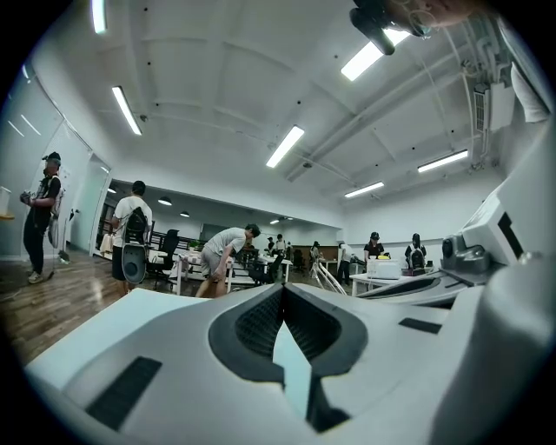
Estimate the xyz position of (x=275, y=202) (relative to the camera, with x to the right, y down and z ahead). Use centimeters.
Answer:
(-11.4, -55.9, 390.9)

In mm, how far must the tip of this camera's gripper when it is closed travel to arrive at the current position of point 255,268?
3370

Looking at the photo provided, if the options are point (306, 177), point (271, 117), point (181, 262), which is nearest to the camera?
point (181, 262)

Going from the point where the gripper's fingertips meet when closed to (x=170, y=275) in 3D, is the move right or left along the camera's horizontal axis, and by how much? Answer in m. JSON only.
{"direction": "left", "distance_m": 1.723}

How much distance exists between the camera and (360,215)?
14.646ft

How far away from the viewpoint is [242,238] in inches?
70.70

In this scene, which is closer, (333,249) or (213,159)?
(213,159)

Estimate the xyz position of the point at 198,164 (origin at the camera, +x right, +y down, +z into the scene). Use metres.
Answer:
(-2.165, -1.495, 3.018)

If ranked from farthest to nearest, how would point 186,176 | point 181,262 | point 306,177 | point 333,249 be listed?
point 333,249, point 306,177, point 186,176, point 181,262

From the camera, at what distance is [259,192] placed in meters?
3.71

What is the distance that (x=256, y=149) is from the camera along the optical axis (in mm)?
3174

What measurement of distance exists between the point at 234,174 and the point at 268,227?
9.405ft

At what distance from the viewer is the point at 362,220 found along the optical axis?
4350mm

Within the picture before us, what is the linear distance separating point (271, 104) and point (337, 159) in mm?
2051

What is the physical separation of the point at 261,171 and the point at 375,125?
3.10 m

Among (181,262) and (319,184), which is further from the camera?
(319,184)

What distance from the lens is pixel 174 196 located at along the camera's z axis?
14.596ft

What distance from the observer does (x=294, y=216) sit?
4.13m

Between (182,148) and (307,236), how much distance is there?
5.52 m

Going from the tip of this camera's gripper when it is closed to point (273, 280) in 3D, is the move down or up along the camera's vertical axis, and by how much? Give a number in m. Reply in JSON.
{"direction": "down", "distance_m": 1.234}

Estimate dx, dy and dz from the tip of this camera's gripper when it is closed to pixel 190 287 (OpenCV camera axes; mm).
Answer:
(-1764, 1266, 2023)

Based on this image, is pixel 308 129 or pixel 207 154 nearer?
pixel 308 129

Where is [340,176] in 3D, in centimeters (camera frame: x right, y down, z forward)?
(151.9, -112.3, 302.9)

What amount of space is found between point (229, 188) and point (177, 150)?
183.2 centimetres

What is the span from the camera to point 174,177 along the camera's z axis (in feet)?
8.91

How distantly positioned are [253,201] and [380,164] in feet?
11.79

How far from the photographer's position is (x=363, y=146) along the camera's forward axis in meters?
2.44
